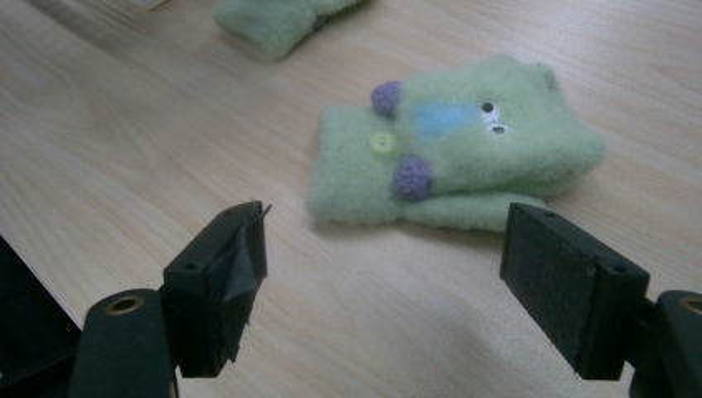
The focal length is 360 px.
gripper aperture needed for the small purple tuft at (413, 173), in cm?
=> ~1.4 centimetres.
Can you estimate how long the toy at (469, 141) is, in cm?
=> ~10.7 centimetres.
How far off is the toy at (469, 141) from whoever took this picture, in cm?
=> ~13.4 centimetres.
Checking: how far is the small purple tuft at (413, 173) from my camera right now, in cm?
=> ~13.6 centimetres.
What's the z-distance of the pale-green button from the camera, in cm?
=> ~14.9 centimetres.
